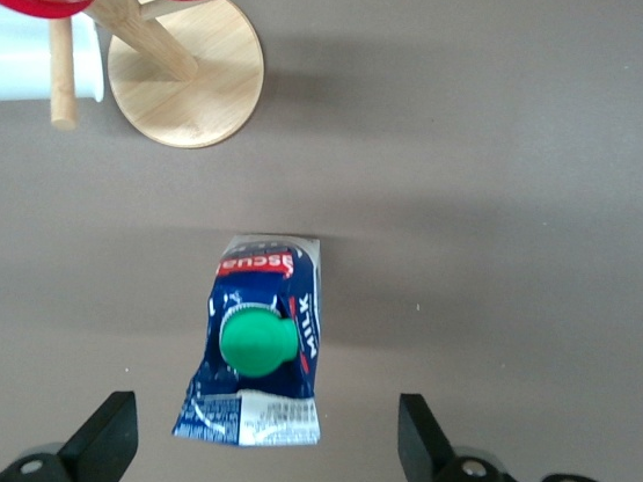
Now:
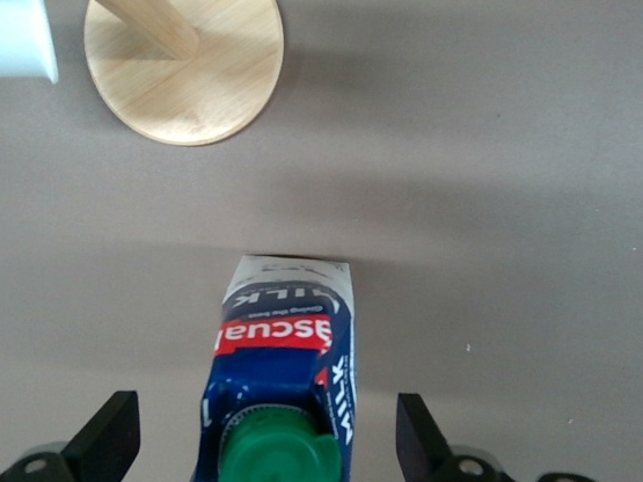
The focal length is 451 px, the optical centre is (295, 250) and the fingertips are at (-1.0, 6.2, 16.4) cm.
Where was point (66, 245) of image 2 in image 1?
[91, 229]
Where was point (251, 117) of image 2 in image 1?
[240, 125]
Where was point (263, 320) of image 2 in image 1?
[248, 257]
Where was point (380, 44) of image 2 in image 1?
[339, 67]
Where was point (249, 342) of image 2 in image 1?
[238, 268]
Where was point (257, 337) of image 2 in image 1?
[244, 266]
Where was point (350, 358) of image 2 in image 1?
[314, 298]
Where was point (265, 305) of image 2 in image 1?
[250, 251]
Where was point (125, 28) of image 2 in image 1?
[140, 57]
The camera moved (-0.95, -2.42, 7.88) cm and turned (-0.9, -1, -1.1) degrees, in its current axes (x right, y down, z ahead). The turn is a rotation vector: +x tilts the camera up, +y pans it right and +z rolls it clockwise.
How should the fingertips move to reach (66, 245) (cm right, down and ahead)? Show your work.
Same point in image 1: (91, 229)
Lens distortion: small
With the camera's turn undone = (91, 229) rotated by (0.9, 1, 1.1) degrees = (101, 218)
Parallax in x = 101 − 66 = 35 px
Pixels from centre = 101 − 295 = -194 px
Depth = (focal length × move right − pixels from centre × move ahead) / parallax = (451 × (-0.95) − (-194) × 7.88) / 35 = (-428.45 − (-1528.72)) / 35 = 1100.27 / 35 = 31.4 cm
Right of the camera ≈ -16.1 cm
Down from the camera ≈ -0.4 cm
From the fingertips = (right, down, depth) − fingertips = (-16.1, -0.4, 31.4) − (-1.0, 6.2, 16.4) = (-15.1, -6.6, 15.0) cm
Between the fingers? no
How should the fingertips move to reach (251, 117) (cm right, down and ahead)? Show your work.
Same point in image 1: (240, 125)
Lens distortion: small
With the camera's turn undone = (240, 125) rotated by (0.9, 1, 1.1) degrees = (250, 117)
Parallax in x = 250 − 251 = -1 px, too small to triangulate
Depth by eye ≈ 28.7 cm
Right of the camera = (x − centre x) × depth / focal length = (251 − 295) × 28.7 / 451 = -2.8 cm
Down from the camera = (y − centre y) × depth / focal length = (117 − 250) × 28.7 / 451 = -8.5 cm
From the fingertips = (right, down, depth) − fingertips = (-2.8, -8.5, 28.7) − (-1.0, 6.2, 16.4) = (-1.8, -14.7, 12.3) cm
Between the fingers? no
